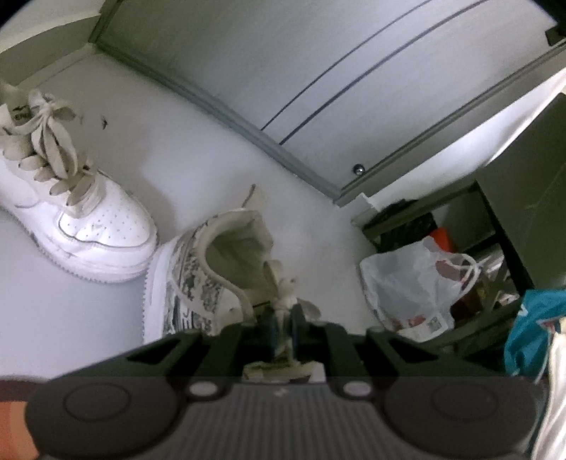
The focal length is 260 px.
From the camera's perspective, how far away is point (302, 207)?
0.546 m

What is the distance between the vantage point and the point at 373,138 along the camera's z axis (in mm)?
529

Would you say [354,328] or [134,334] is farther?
[354,328]

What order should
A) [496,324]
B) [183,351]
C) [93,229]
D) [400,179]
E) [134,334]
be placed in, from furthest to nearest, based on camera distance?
[400,179] → [496,324] → [134,334] → [93,229] → [183,351]

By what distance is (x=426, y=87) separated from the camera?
1.343ft

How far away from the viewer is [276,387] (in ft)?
0.203

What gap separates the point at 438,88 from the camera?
40.4 cm

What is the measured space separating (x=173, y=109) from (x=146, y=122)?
7.8 cm

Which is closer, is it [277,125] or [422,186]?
[277,125]

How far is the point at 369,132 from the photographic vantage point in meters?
0.516

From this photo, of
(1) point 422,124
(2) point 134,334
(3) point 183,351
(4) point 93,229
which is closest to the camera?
(3) point 183,351

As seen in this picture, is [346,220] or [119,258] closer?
[119,258]

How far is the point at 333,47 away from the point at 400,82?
0.513ft

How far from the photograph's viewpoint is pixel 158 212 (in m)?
0.291

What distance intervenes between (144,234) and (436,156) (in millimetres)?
658

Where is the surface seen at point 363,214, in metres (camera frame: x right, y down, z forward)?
(0.231, -0.103, 0.704)

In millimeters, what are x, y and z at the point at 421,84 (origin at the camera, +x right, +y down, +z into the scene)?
(293, -346, 405)

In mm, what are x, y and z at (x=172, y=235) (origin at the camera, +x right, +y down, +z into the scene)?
(-127, -18, 293)

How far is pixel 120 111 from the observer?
0.996 ft

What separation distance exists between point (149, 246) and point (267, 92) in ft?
1.292

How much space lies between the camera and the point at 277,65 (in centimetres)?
40.1

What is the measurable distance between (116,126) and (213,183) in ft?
0.583

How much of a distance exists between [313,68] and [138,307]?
0.480 m
